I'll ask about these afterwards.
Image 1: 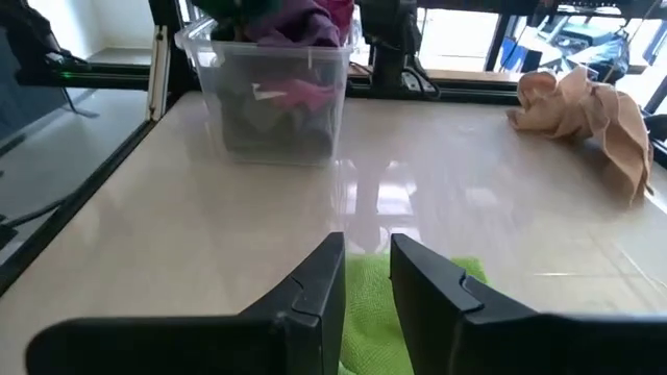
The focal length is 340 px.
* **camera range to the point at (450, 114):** 22 inches.
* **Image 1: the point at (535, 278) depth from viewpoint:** 12 inches.
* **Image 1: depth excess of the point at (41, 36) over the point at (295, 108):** 6 inches.
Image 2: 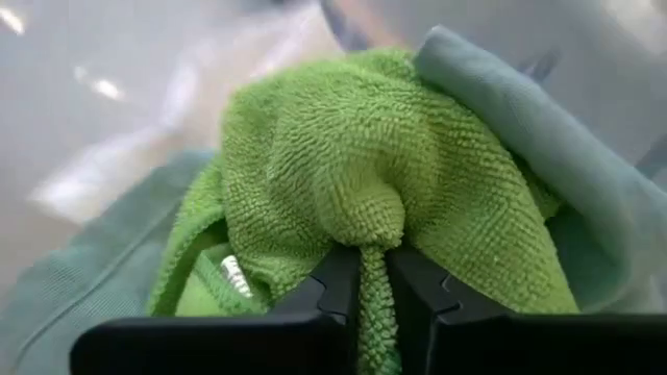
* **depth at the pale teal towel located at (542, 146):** 3 inches.
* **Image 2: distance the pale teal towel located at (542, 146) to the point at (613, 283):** 2 inches.
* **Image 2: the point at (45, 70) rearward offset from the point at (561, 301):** 5 inches.
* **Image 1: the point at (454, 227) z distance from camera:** 14 inches.
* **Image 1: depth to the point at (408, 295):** 3 inches.
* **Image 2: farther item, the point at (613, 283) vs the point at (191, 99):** The point at (191, 99).
